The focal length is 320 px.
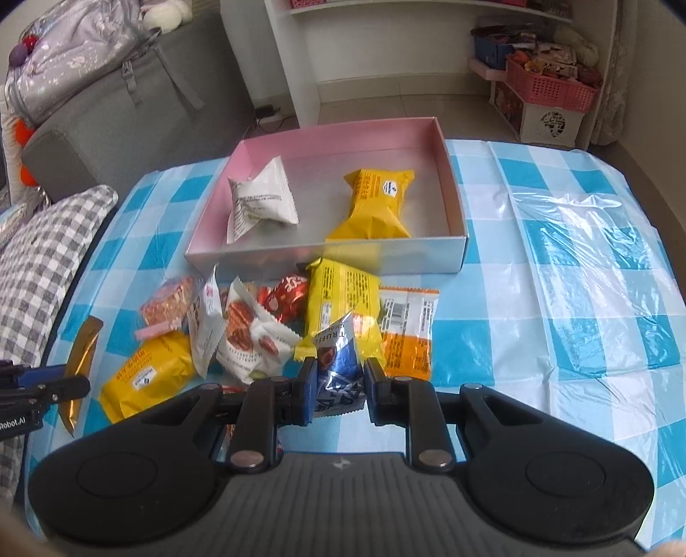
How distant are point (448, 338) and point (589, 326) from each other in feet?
0.44

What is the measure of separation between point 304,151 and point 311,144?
0.045ft

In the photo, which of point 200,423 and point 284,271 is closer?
point 200,423

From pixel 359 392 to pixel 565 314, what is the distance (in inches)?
8.25

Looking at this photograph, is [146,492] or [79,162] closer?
[146,492]

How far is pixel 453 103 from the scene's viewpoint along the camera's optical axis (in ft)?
3.37

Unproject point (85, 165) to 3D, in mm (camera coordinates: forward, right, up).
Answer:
(390, -444, 222)

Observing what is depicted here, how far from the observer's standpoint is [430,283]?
0.27 m

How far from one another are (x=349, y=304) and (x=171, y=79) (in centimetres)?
74.8

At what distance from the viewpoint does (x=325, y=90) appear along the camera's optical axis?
1.10 m

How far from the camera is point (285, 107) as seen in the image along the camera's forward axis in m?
1.10

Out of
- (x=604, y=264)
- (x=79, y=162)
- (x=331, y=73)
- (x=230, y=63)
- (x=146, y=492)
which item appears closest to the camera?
(x=146, y=492)

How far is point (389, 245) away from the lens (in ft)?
0.79

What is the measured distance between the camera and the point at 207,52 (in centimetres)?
69.6

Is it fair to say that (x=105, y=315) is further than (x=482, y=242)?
Yes

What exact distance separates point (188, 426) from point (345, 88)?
1332mm

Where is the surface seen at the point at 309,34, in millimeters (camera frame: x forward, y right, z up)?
(888, -114, 949)

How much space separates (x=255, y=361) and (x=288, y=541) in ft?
0.63

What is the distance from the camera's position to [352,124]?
350 mm

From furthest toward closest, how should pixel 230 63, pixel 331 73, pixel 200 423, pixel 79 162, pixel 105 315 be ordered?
pixel 331 73 > pixel 230 63 > pixel 79 162 > pixel 105 315 > pixel 200 423

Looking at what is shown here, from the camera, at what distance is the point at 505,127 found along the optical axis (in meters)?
0.91

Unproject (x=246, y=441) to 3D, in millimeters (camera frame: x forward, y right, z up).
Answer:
(62, -20, -32)

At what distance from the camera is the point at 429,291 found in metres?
0.25
